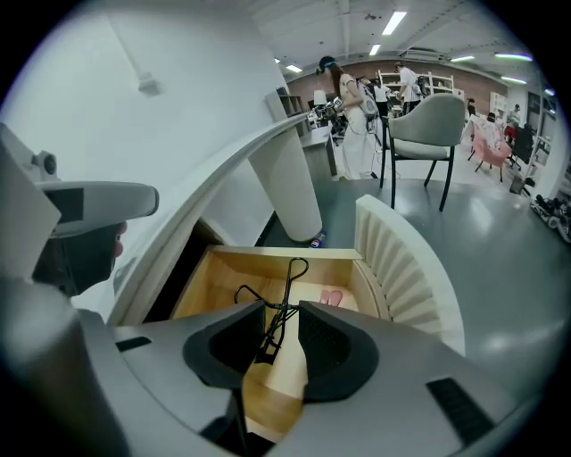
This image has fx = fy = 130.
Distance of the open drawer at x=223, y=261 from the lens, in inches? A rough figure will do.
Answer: 10 in
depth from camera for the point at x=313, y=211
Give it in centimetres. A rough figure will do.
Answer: 85 cm
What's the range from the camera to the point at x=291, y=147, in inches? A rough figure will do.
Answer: 21 in
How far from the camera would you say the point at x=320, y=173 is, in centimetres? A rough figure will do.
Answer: 140 cm
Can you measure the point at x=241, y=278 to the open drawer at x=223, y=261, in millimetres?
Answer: 53 mm
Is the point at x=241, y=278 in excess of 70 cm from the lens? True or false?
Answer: false
